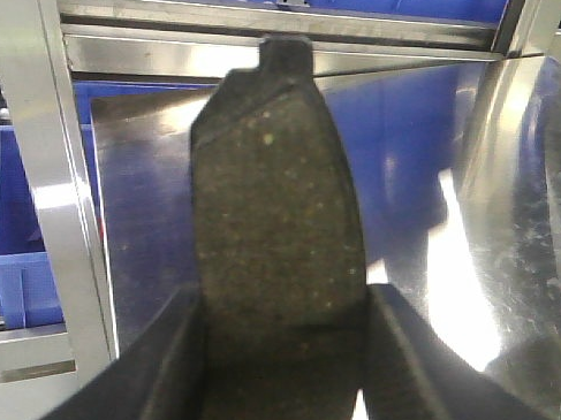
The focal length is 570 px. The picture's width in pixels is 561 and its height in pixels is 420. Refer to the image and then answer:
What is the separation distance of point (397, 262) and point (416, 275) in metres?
0.018

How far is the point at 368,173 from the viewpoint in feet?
1.786

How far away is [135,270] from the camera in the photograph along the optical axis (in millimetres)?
432

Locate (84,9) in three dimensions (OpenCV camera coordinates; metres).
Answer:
(-0.209, -0.214, 0.602)

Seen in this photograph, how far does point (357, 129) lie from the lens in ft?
1.984

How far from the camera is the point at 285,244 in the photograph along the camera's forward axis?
10.7cm

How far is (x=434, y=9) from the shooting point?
79.8 cm

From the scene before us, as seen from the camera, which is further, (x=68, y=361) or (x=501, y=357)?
(x=68, y=361)

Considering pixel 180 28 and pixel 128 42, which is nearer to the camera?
pixel 128 42

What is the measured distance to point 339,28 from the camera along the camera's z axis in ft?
2.341

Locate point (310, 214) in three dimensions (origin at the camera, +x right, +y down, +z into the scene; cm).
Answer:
(0.6, 0.1, 10.6)

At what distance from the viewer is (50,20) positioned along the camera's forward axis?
53.8 centimetres

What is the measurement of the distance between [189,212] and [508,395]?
16.48 inches

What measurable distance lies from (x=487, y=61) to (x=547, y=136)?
18.7cm

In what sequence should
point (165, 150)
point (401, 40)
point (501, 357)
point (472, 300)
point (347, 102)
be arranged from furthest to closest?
point (401, 40) > point (347, 102) > point (165, 150) > point (472, 300) > point (501, 357)

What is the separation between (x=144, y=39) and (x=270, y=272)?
0.544m

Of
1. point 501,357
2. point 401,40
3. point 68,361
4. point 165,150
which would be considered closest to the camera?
point 501,357

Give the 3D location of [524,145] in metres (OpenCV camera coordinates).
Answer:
(0.261, -0.069, 0.604)

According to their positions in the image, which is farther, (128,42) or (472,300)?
(128,42)

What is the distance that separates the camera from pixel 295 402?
11.6 centimetres

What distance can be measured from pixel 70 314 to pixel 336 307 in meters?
0.779

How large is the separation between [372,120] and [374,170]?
0.098 meters

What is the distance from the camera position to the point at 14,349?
2.971ft
